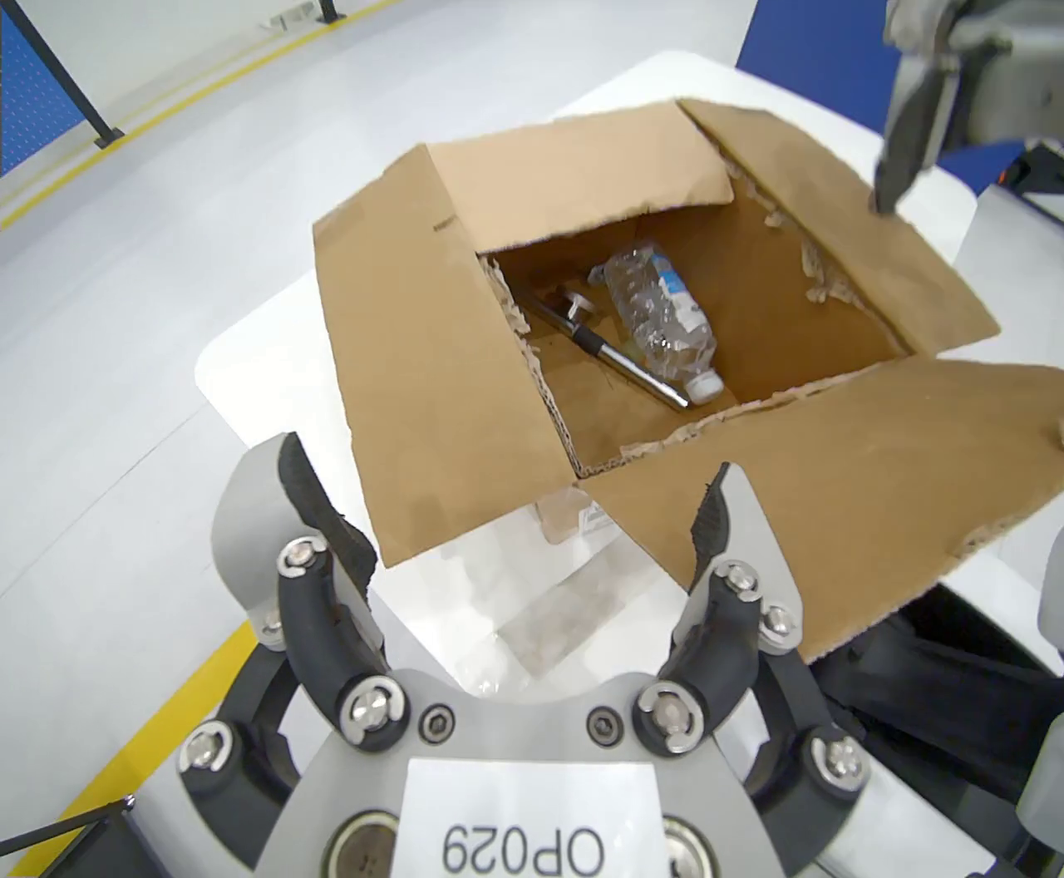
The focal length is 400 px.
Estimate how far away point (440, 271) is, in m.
0.263
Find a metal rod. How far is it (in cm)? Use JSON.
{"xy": [109, 135], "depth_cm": 166.7}
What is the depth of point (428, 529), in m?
0.218
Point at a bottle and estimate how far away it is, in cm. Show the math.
Position in the image: (667, 324)
Endpoints: (617, 253), (714, 396)
Size in pixels = √((714 − 617)² + (396 − 253)²) = 173 px
Physical size ≈ 18.1 cm
Distance from the camera = focal length × physical size ÷ size in pixels = 400 × 18.1 ÷ 173 = 41.8 cm
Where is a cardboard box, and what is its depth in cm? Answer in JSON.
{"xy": [884, 458], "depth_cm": 18.4}
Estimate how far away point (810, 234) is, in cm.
26.8
